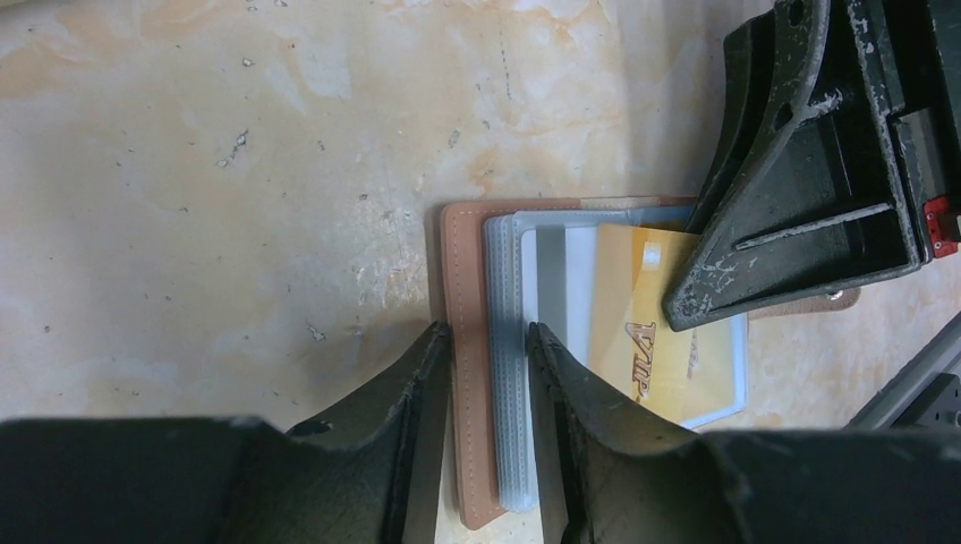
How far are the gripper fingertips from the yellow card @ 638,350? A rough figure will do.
6 centimetres
